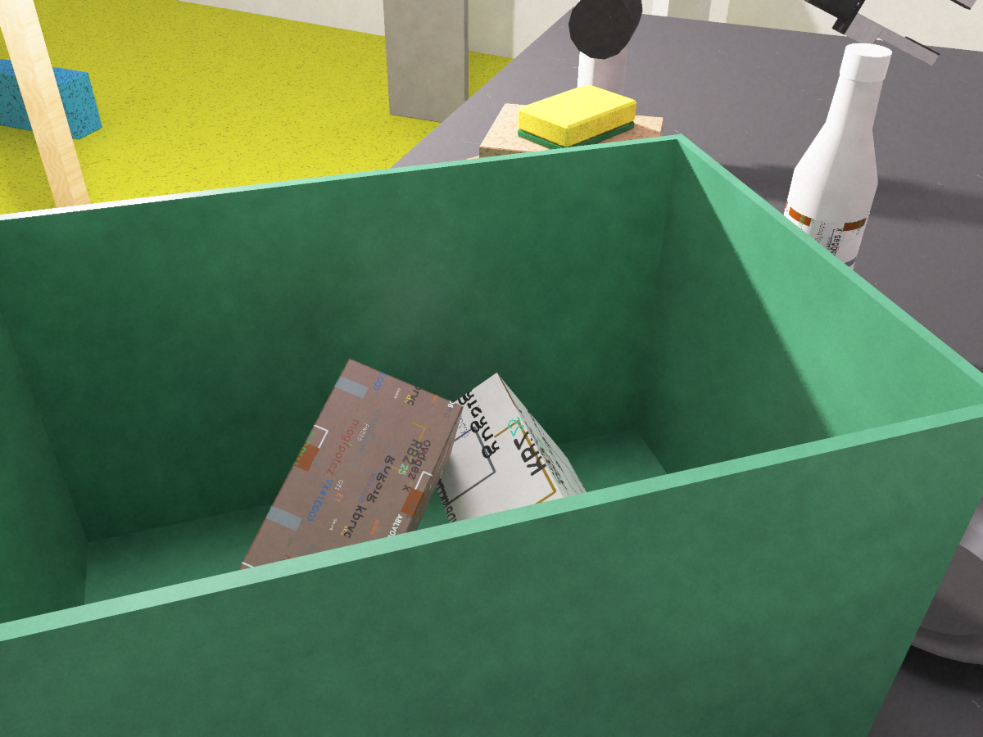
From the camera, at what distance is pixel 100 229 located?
43.4cm

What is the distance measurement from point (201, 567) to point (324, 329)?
16.2 centimetres

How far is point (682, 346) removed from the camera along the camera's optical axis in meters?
0.54

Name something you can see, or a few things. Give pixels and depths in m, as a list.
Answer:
- box (360, 468): 0.401 m

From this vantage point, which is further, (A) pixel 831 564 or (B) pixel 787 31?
(B) pixel 787 31

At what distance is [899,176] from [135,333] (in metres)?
0.85

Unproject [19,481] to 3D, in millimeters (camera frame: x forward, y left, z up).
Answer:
(423, 225, -54)

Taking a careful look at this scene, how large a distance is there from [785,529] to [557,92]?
98.5cm

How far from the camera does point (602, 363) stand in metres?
0.59

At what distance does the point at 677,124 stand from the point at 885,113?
28.2 cm

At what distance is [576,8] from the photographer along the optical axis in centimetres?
90.0

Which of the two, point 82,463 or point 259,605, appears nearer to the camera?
point 259,605

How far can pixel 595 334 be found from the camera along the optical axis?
572mm

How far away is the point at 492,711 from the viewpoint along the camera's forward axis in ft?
1.05

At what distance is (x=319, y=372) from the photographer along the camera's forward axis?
1.715 ft

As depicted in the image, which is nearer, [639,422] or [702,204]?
[702,204]

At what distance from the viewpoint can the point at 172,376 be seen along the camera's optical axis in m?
0.49

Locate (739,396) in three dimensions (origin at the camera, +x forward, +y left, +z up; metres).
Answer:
(0.489, -0.137, -0.016)
